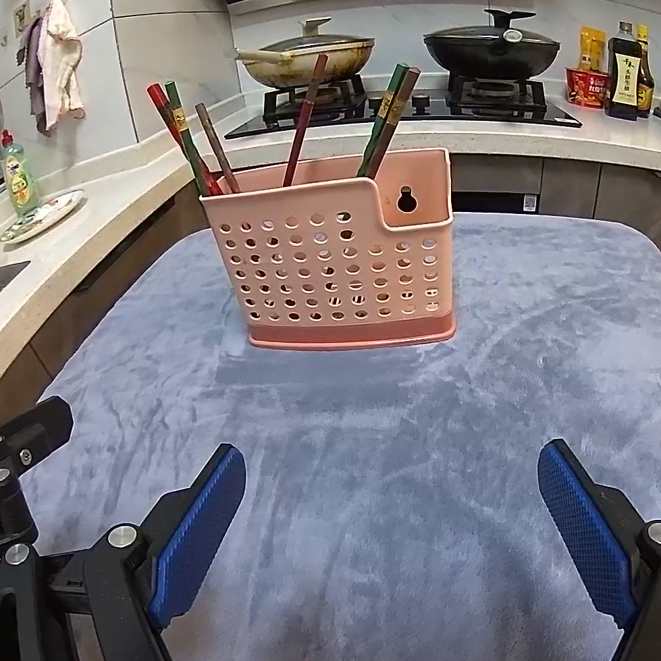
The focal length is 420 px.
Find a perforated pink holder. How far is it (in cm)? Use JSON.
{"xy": [339, 257], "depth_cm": 29.8}
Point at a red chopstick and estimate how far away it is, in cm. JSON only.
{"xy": [309, 96], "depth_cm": 26.3}
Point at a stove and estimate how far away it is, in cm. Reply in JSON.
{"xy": [343, 102], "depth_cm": 87.4}
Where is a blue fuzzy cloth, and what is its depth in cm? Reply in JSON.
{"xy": [391, 599], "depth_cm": 19.4}
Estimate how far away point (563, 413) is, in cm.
27.6
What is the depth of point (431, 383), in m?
0.31
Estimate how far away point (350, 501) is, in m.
0.24
